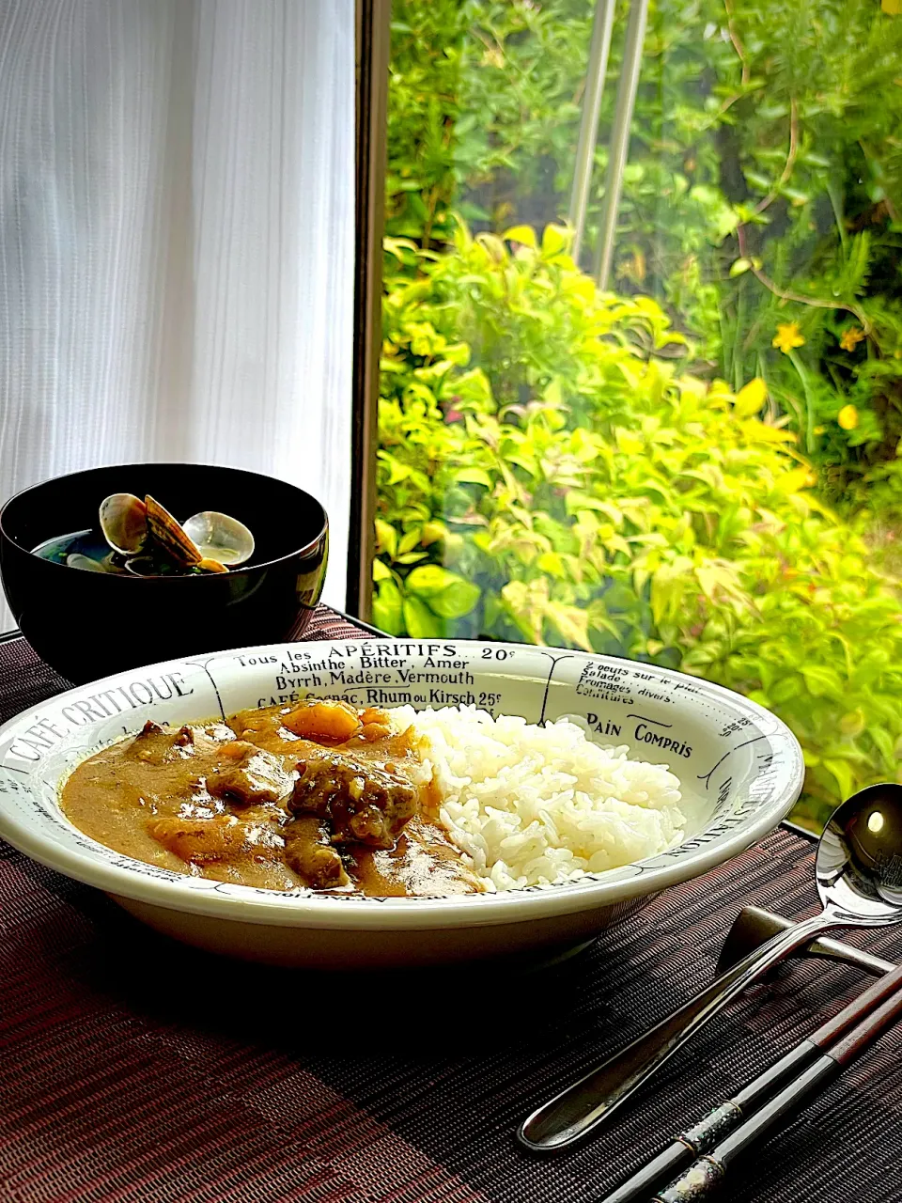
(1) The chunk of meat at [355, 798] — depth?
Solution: Approx. 0.551 meters.
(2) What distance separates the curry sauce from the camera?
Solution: Approx. 0.567 meters.
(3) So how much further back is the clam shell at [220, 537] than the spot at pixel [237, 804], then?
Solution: Approx. 0.170 meters.
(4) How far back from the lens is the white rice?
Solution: Approx. 0.588 meters.
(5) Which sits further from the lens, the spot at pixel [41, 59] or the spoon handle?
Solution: The spot at pixel [41, 59].
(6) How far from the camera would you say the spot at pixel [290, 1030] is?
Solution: Approx. 0.524 meters.
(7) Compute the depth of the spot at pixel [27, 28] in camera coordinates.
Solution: Approx. 0.957 meters.
